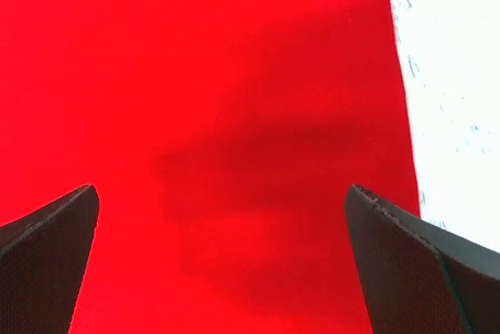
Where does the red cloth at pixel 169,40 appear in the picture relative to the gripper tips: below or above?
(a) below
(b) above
(b)
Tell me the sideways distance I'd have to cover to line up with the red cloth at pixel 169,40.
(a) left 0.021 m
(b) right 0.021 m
(a)
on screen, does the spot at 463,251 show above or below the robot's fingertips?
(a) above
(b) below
(b)
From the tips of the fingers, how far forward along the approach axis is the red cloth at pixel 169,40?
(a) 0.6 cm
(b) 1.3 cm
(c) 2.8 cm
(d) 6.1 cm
(d)
